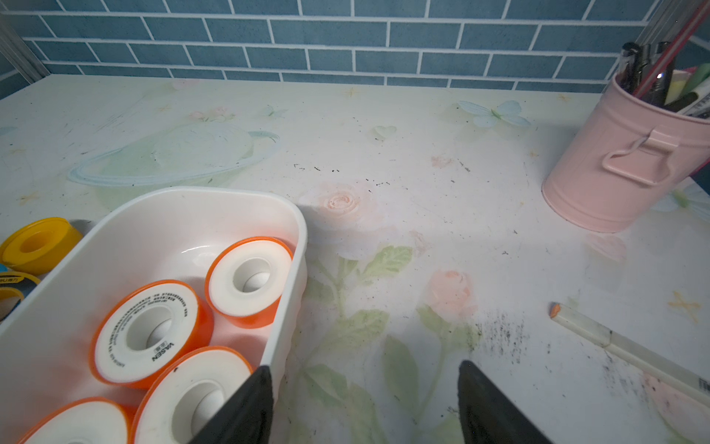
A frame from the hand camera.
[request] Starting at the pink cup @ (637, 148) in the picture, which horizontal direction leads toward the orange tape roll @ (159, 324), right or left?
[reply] left
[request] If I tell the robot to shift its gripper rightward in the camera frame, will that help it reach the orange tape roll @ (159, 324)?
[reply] no
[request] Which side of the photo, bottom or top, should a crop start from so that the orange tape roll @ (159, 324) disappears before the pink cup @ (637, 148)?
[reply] bottom
